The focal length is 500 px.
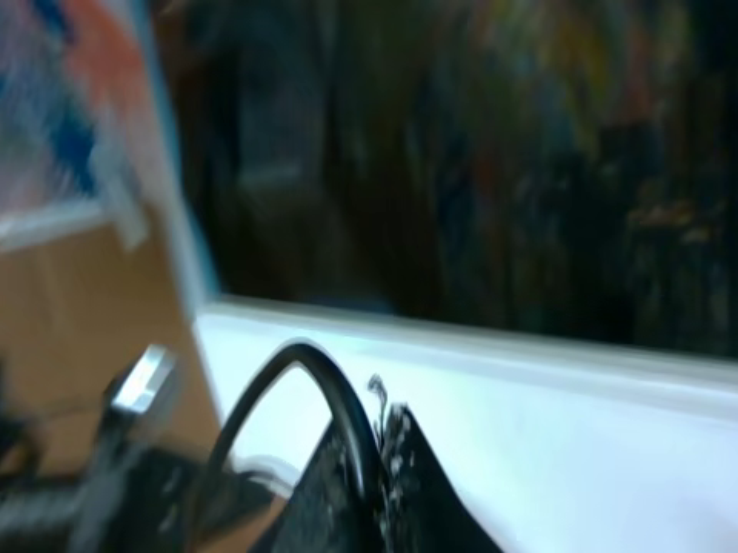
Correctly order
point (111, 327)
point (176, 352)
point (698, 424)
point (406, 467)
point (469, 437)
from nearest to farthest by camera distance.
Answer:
point (406, 467)
point (698, 424)
point (469, 437)
point (111, 327)
point (176, 352)

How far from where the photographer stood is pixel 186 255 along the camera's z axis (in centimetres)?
101.8

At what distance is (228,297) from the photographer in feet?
3.432

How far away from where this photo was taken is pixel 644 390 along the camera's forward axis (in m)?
0.455

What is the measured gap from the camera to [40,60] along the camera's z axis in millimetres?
830

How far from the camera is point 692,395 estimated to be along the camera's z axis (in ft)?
1.412

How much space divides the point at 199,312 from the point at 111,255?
204 mm

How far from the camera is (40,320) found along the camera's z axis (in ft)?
2.735

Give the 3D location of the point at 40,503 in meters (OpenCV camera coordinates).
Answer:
(-0.188, 0.130, 0.282)

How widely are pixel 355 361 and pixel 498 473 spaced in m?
0.240

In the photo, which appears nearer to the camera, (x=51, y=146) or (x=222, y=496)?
(x=222, y=496)

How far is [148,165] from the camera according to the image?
0.967 meters

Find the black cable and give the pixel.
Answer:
(297, 355)

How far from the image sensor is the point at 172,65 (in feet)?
3.245

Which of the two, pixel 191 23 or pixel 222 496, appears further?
pixel 191 23

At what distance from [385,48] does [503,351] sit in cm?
43.6

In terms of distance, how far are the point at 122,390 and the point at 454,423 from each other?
1.350ft

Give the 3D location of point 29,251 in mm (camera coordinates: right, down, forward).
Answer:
(-568, -43, 824)
